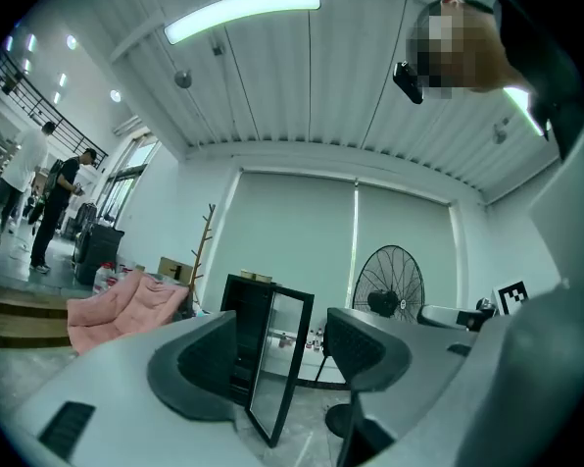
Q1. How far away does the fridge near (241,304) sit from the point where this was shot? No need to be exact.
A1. Looks like 1.12 m.

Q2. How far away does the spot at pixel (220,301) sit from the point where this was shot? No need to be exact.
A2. Looks like 1.60 m.

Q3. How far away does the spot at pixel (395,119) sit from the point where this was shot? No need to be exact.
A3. Looks like 1.24 m.

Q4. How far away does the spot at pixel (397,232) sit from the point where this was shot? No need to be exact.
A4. Looks like 1.72 m.

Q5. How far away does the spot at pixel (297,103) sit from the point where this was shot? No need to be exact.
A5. Looks like 1.35 m.

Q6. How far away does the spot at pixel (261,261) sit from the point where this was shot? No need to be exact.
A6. Looks like 1.73 m.

